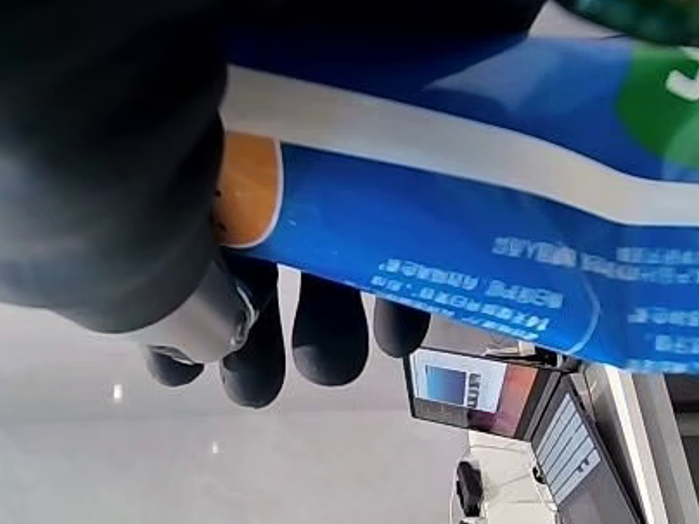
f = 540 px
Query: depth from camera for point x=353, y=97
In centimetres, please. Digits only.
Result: 8.3
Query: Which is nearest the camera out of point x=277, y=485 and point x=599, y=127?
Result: point x=599, y=127
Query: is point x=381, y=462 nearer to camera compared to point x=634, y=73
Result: Nope
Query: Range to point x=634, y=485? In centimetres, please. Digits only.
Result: 62.6
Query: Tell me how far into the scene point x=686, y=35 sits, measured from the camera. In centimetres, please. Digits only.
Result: 9.3
